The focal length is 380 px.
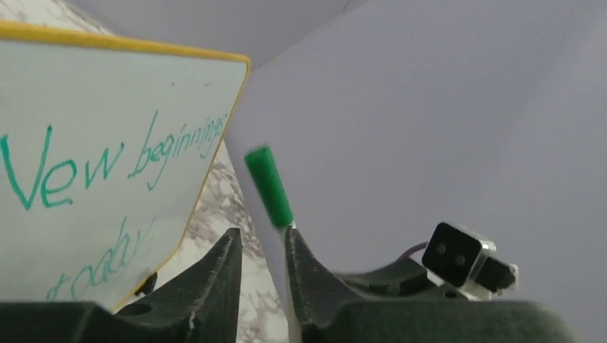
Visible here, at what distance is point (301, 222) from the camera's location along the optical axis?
33.99 inches

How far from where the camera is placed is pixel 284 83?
943 mm

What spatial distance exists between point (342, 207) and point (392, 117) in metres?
0.22

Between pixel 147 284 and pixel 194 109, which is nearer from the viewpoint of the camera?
pixel 194 109

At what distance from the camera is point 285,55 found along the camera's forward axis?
958 mm

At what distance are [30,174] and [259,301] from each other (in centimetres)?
60.0

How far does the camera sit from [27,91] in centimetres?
15.4

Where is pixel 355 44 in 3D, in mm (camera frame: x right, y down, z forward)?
(119, -292, 898)

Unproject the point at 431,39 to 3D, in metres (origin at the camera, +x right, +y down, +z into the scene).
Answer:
(0.272, -0.282, 0.839)

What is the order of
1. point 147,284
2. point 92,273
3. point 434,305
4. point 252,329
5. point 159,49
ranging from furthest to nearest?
point 252,329 → point 147,284 → point 92,273 → point 159,49 → point 434,305

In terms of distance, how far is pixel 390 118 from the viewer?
2.751 feet

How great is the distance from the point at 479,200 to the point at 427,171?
110 mm

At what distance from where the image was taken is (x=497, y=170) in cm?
74.7

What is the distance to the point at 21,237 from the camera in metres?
0.19

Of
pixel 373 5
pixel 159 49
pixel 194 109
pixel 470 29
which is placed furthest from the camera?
pixel 373 5

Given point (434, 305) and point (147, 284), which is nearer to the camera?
point (434, 305)

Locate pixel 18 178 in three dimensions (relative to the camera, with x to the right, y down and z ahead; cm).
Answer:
(-13.5, 0.3, 17.0)

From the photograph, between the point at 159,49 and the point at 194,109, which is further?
the point at 194,109

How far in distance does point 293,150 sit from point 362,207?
0.21m

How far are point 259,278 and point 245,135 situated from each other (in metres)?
0.37

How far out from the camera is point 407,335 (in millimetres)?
34

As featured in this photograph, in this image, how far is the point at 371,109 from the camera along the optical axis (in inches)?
33.68

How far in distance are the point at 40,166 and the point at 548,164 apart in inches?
31.06
